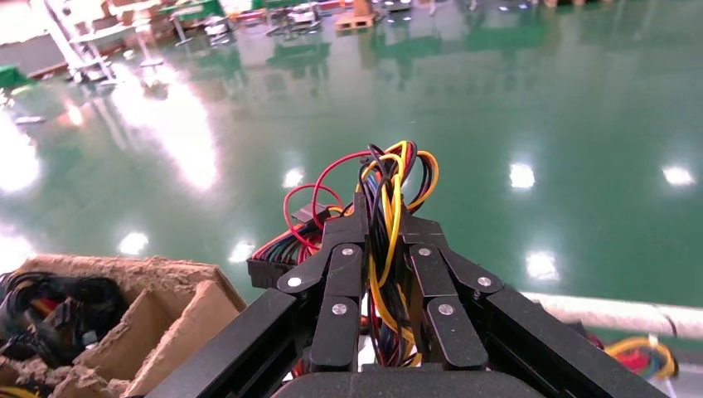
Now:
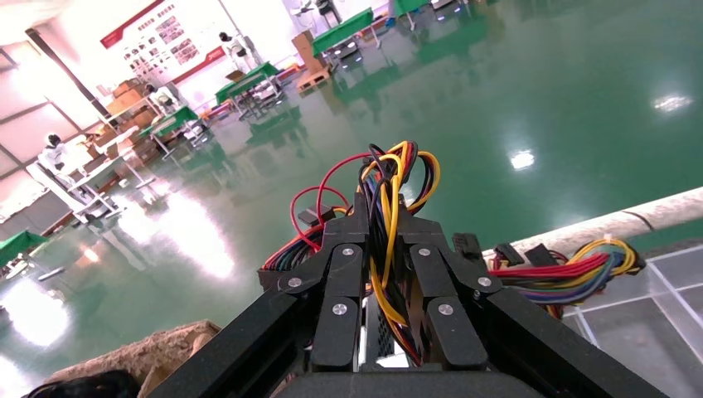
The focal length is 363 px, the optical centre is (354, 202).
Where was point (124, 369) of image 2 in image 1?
[114, 279]
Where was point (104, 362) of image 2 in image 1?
[95, 265]
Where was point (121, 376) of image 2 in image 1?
[108, 285]
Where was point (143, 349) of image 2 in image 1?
[140, 269]
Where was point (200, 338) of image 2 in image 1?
[205, 284]
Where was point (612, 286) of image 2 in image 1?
hidden
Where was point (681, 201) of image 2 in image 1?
out of view
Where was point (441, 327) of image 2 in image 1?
on the gripper
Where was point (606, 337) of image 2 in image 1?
out of view
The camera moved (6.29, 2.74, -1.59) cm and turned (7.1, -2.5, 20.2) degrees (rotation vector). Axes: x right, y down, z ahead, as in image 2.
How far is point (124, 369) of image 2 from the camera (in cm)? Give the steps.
In image 1: (114, 279)
Lens distortion: small
With the camera's turn undone = (114, 279) rotated by (-7.1, 2.5, -20.2) degrees = (175, 403)
Shift in x = 175 - 124 = 51 px
Pixels from centre = 175 - 354 = -179 px
Depth = (focal length * move right - pixels from centre * move ahead) / shift = (363 * 6.29 - (-179) * (-1.59)) / 51 = (2283.27 - 284.61) / 51 = 1998.66 / 51 = 39.2 cm
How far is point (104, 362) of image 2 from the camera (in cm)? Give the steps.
In image 1: (95, 265)
Lens distortion: small
With the camera's turn undone = (95, 265) rotated by (-7.1, 2.5, -20.2) degrees = (153, 395)
Shift in x = 153 - 104 = 49 px
Pixels from centre = 153 - 354 = -201 px
Depth = (focal length * move right - pixels from centre * move ahead) / shift = (363 * 6.29 - (-201) * (-1.59)) / 49 = (2283.27 - 319.59) / 49 = 1963.68 / 49 = 40.1 cm
